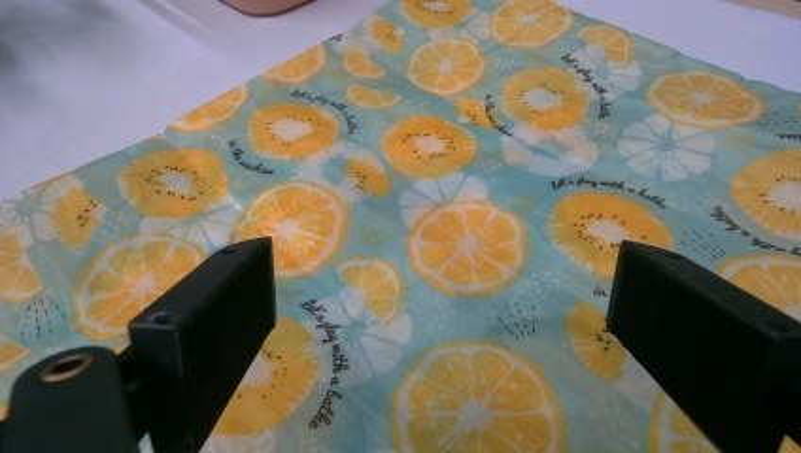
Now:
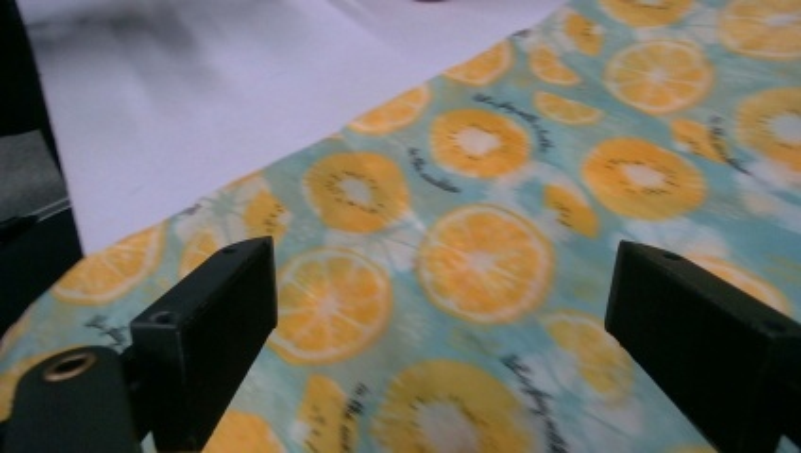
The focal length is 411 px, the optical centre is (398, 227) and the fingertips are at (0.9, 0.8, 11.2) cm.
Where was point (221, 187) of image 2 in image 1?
[26, 189]
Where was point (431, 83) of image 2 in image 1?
[250, 84]
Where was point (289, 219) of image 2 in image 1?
[104, 212]
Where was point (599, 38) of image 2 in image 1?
[401, 39]
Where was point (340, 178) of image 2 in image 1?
[161, 172]
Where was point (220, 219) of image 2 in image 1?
[24, 219]
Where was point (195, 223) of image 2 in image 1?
out of view
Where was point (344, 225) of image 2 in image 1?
[162, 213]
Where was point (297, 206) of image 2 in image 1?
[112, 200]
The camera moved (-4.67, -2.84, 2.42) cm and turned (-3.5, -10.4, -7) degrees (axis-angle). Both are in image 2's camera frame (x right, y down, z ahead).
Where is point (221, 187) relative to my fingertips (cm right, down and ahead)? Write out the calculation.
Match in image 1: (26, 189)
Lens distortion: small
Without the rotation = (26, 189) rotated by (3.5, 10.4, 7) degrees = (148, 134)
Disparity in x = 148 − 221 = -73 px
Pixels from centre = 148 − 398 = -250 px
Depth = (focal length × move right − pixels from centre × move ahead) / disparity = (411 × (-4.67) − (-250) × 2.42) / (-73) = (-1919.37 − (-605)) / (-73) = -1314.37 / (-73) = 18.0 cm
Right of the camera = (x − centre x) × depth / focal length = (221 − 398) × 18.0 / 411 = -7.8 cm
Down from the camera = (y − centre y) × depth / focal length = (187 − 227) × 18.0 / 411 = -1.8 cm
From the fingertips = (right, down, depth) − fingertips = (-7.8, -1.8, 18.0) − (0.9, 0.8, 11.2) = (-8.7, -2.6, 6.8) cm
Between the fingers? no
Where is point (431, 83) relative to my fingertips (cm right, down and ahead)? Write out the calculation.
Match in image 1: (250, 84)
Lens distortion: small
Without the rotation = (250, 84) rotated by (3.5, 10.4, 7) degrees = (347, 50)
Disparity in x = 347 − 431 = -84 px
Pixels from centre = 347 − 398 = -51 px
Depth = (focal length × move right − pixels from centre × move ahead) / disparity = (411 × (-4.67) − (-51) × 2.42) / (-84) = (-1919.37 − (-123.42)) / (-84) = -1795.95 / (-84) = 21.4 cm
Right of the camera = (x − centre x) × depth / focal length = (431 − 398) × 21.4 / 411 = 1.7 cm
Down from the camera = (y − centre y) × depth / focal length = (83 − 227) × 21.4 / 411 = -7.5 cm
From the fingertips = (right, down, depth) − fingertips = (1.7, -7.5, 21.4) − (0.9, 0.8, 11.2) = (0.8, -8.3, 10.2) cm
Between the fingers? no
